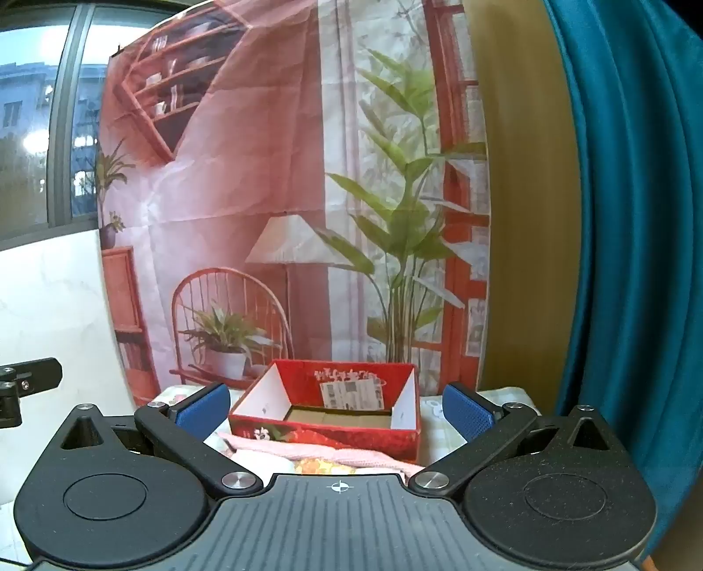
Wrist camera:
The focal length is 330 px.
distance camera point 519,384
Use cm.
Roughly 80 centimetres.
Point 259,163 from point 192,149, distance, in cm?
Estimated: 23 centimetres.
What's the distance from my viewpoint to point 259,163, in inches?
About 30 inches.
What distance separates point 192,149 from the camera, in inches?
31 inches from the camera.
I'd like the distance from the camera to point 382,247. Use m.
Approximately 0.77 metres.
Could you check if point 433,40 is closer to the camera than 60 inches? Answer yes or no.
yes
